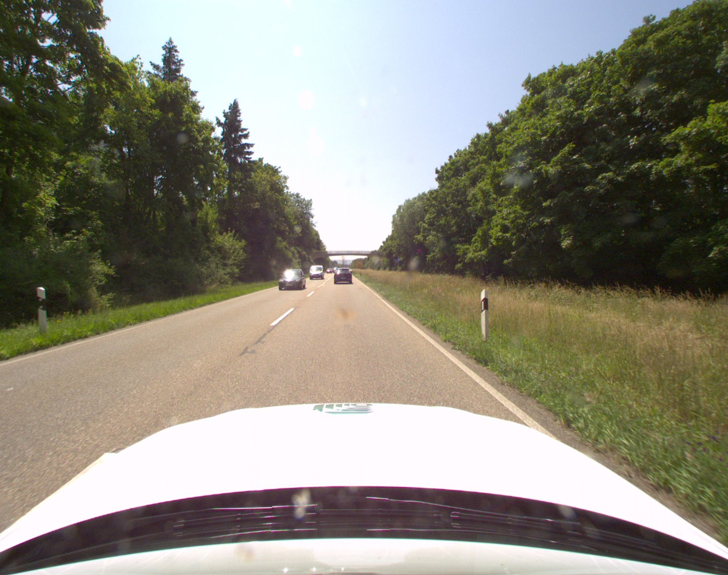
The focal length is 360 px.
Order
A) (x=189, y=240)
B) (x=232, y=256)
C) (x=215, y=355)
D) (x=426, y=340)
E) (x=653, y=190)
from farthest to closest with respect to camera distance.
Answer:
(x=232, y=256), (x=189, y=240), (x=653, y=190), (x=426, y=340), (x=215, y=355)

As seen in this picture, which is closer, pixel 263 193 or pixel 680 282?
pixel 680 282

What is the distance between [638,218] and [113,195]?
98.2 ft

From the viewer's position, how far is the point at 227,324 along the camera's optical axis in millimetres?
10023

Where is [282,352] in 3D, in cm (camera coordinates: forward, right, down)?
(671, -154, 117)

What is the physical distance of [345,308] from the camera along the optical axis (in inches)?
544

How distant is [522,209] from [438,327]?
19648 millimetres

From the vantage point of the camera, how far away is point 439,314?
11.5 metres

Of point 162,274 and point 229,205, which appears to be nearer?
point 162,274

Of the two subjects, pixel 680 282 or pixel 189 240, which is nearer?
pixel 680 282

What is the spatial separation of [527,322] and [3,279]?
15041 millimetres

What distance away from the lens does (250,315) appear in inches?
465

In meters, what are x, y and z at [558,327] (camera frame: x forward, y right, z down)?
(8.73, 4.41, 0.87)

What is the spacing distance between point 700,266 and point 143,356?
1934 centimetres

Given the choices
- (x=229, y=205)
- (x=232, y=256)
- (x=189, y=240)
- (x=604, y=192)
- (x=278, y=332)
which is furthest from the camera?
(x=229, y=205)

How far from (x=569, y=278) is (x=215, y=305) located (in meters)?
26.5

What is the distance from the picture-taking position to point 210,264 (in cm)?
2894

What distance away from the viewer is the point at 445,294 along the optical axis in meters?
15.0

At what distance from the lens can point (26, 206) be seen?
53.1ft

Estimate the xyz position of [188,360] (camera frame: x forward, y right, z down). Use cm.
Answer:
(595, -294, 120)

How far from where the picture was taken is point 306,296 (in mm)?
19565

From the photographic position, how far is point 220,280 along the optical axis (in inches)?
1165

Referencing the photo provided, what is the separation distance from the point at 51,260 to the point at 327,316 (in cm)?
1025
